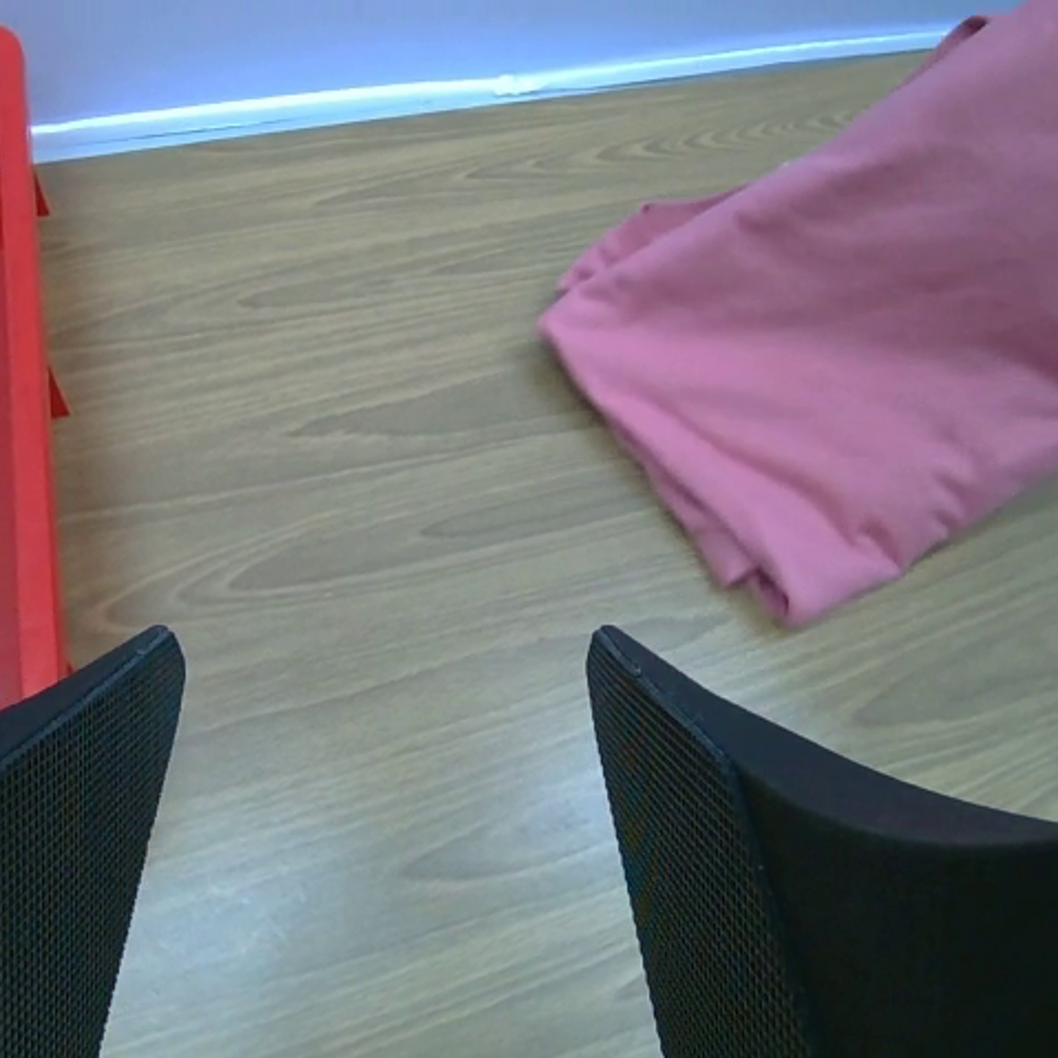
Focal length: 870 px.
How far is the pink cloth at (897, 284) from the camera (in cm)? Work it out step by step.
Actual size ≈ 19.1 cm
Opposite edges: (819, 150), (1017, 490)
Size in the image = √((1017 - 819)² + (490 - 150)²) = 393 px
Depth = focal length · actual size / size in the image = 870 · 19.1 / 393 = 42.3 cm
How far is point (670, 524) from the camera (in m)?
0.437
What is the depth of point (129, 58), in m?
0.529
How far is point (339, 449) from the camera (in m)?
0.444
